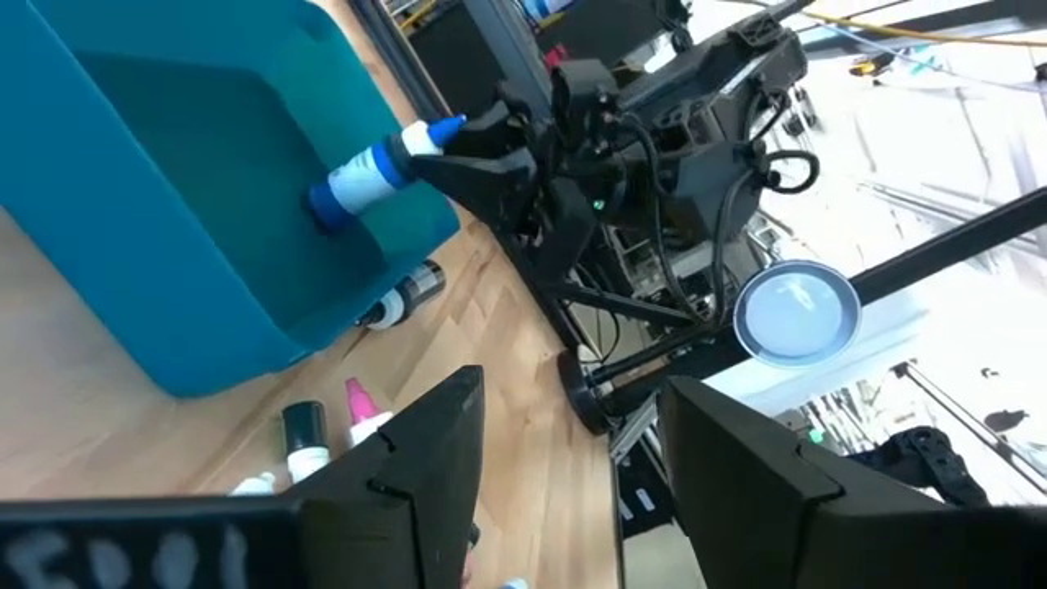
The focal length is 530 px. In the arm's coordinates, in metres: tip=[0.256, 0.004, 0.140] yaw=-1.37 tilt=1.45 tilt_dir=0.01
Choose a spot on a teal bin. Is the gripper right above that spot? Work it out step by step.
Teal bin: at (202, 100)
Spot straight below the gripper: below the image
Offset right in the image ≈ -0.115 m
Offset up in the image ≈ 0.252 m
Image right, in the arm's axes = (cos(yaw), sin(yaw)) = (cos(-1.37), sin(-1.37)) = (0.199, -0.980)
Image up, in the arm's axes = (-sin(yaw), cos(yaw)) = (0.980, 0.199)
Move = offset right × image right + offset up × image up = -0.115 × (0.199, -0.980) + 0.252 × (0.980, 0.199) = (0.224, 0.163) m
Goal = tip + move = (0.256, 0.004) + (0.224, 0.163) = (0.480, 0.167) m
Distance to move = √(0.224² + 0.163²) = 0.277 m
Lined up (within 0.02 m)? 0.277 ≥ 0.02, so no
